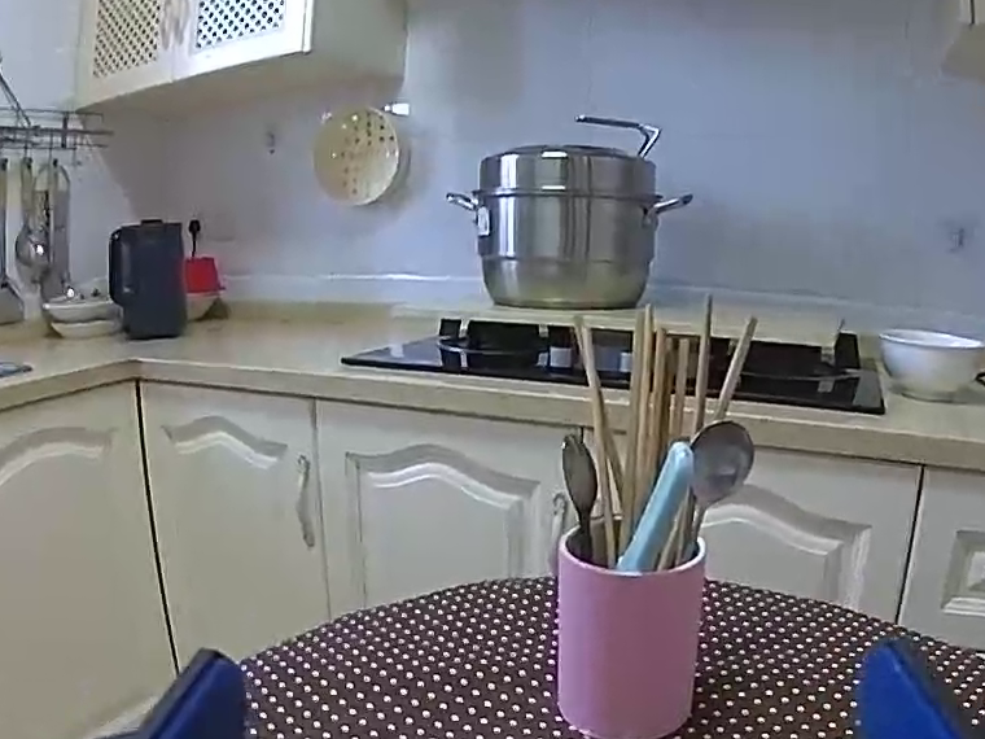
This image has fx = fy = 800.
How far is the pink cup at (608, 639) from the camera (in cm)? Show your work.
True size ≈ 7.8 cm
Edges: (557, 636), (697, 646)
Size in pixels = √((697 − 557)² + (646 − 636)²) = 140 px
Distance = focal length × true size / size in pixels = 800 × 7.8 / 140 = 44.6 cm
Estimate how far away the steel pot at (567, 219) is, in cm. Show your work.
True size ≈ 29.1 cm
Edges: (481, 265), (655, 190)
Size in pixels = √((655 − 481)² + (265 − 190)²) = 189 px
Distance = focal length × true size / size in pixels = 800 × 29.1 / 189 = 123.2 cm
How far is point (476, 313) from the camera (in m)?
1.153
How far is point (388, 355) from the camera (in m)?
1.214
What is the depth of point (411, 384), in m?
1.047
